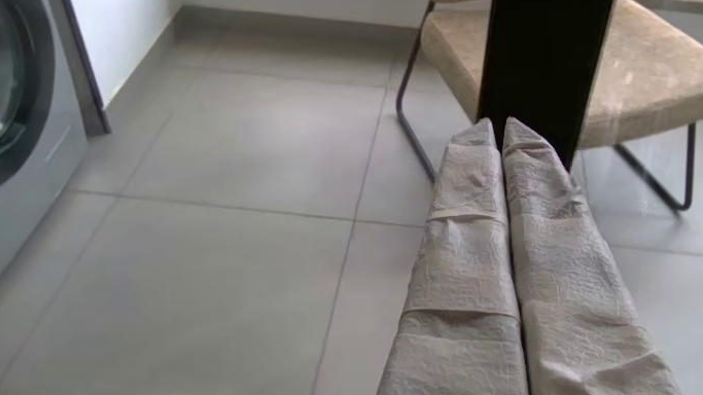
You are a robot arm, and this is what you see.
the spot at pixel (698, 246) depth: 155cm
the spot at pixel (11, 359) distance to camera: 141cm
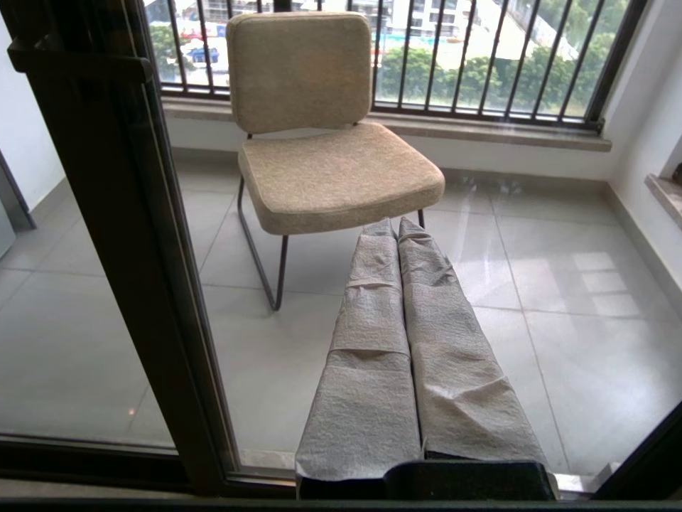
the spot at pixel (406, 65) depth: 202cm
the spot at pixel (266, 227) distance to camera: 136cm
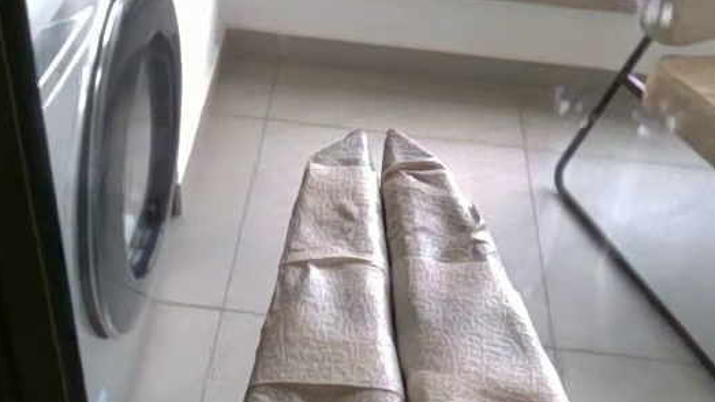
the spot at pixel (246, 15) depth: 212cm
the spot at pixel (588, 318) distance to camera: 165cm
